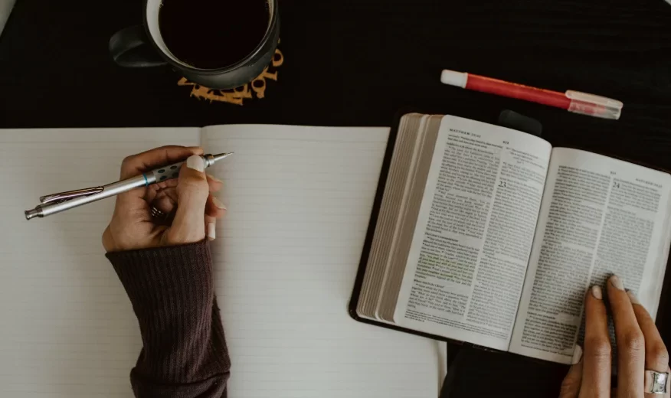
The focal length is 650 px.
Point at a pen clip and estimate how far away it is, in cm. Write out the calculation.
Location: (70, 195)
Endpoints: (40, 200), (104, 188)
Size in pixels = √((104 - 40)² + (200 - 188)²) = 65 px
Real size ≈ 4.3 cm
Distance = focal length · real size / size in pixels = 650 · 4.3 / 65 = 43.0 cm
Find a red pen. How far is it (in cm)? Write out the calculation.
Location: (537, 95)
Endpoints: (440, 75), (621, 110)
Size in pixels = √((621 - 440)² + (110 - 75)²) = 184 px
Real size ≈ 13.8 cm
Distance = focal length · real size / size in pixels = 650 · 13.8 / 184 = 48.8 cm
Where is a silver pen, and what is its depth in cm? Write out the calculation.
Location: (109, 189)
Endpoints: (25, 213), (232, 154)
Size in pixels = √((232 - 25)² + (213 - 154)²) = 215 px
Real size ≈ 14.3 cm
Distance = focal length · real size / size in pixels = 650 · 14.3 / 215 = 43.2 cm
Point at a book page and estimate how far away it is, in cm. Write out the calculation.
Location: (472, 233)
Endpoints: (450, 336), (498, 127)
Size in pixels = √((498 - 450)² + (336 - 127)²) = 214 px
Real size ≈ 15.5 cm
Distance = focal length · real size / size in pixels = 650 · 15.5 / 214 = 47.1 cm
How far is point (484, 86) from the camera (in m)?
0.483
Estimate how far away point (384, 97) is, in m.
0.493
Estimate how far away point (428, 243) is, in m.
0.468
